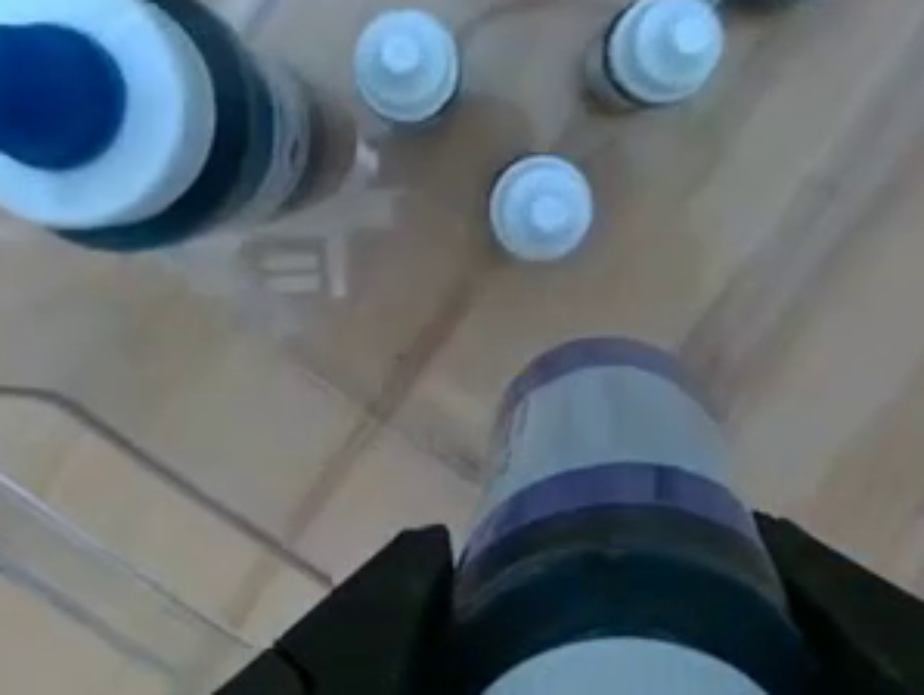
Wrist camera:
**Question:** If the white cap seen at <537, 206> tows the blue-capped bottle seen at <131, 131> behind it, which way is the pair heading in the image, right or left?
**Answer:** right

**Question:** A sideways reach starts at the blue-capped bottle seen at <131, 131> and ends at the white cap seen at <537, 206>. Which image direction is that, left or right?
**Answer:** right

